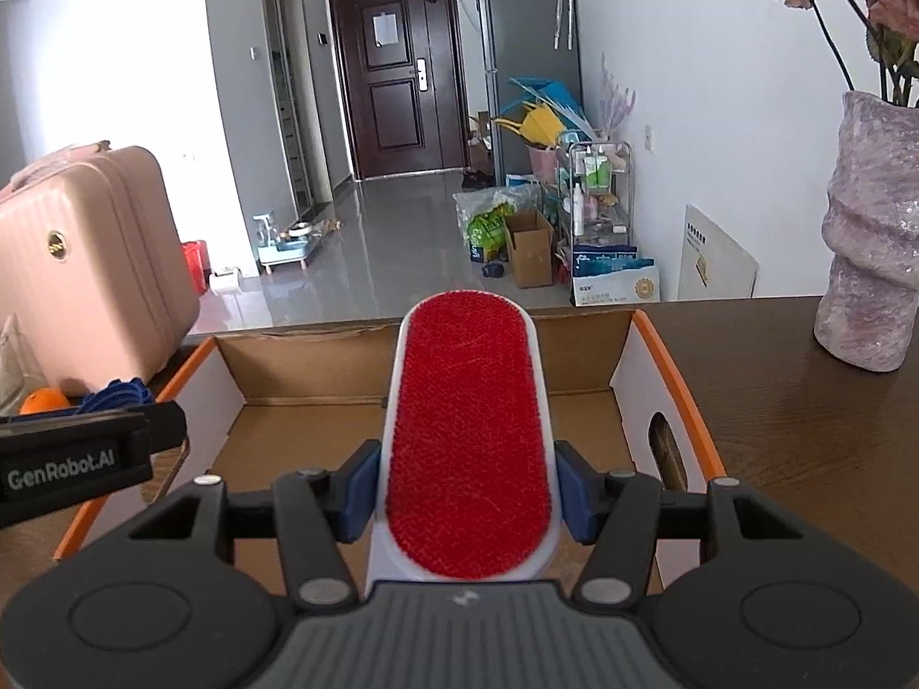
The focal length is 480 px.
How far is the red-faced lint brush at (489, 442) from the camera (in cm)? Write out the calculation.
Physical span: about 4.8 cm
Opposite edges: (384, 433), (555, 449)
Span in pixels = sqrt((555 - 384)^2 + (449 - 433)^2) = 172 px
Distance = focal length * physical span / span in pixels = 480 * 4.8 / 172 = 13.4 cm
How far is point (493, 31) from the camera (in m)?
2.343
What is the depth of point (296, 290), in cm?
247.6
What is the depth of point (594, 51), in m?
2.072
